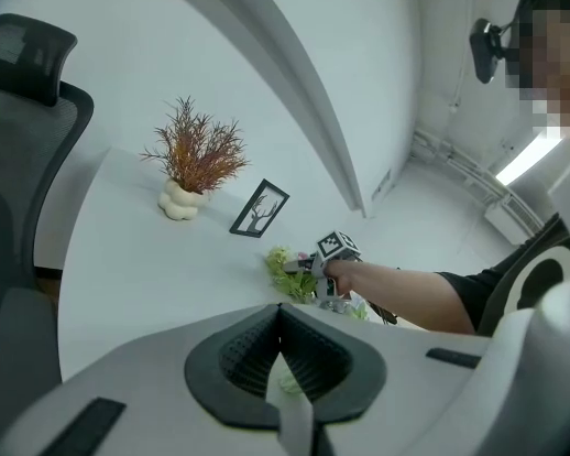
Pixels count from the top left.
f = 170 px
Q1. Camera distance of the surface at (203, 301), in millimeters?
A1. 247mm

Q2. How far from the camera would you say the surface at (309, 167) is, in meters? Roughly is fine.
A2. 1.23m

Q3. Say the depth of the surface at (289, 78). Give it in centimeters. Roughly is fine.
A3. 66cm

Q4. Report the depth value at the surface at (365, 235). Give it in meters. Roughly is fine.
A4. 2.99m

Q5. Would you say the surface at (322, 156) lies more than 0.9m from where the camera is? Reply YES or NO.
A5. YES

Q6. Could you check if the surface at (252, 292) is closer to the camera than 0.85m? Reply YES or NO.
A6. YES

